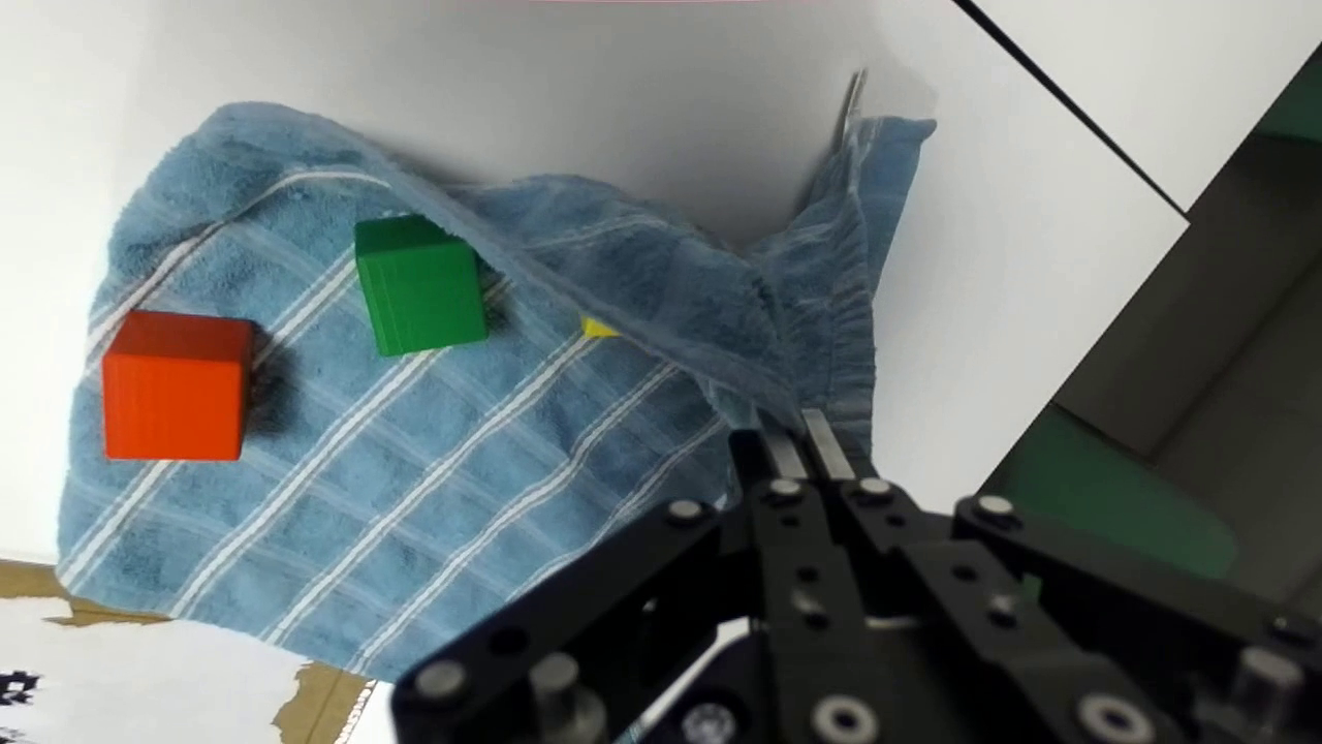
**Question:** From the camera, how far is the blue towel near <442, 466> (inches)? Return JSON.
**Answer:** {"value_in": 16.3}

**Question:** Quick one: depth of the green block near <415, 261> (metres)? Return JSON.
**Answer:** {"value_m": 0.318}

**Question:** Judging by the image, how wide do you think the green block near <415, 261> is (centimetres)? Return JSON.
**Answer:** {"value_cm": 5.0}

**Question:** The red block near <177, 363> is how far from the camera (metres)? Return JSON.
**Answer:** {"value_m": 0.293}

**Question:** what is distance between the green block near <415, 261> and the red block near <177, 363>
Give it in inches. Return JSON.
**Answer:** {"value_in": 4.1}

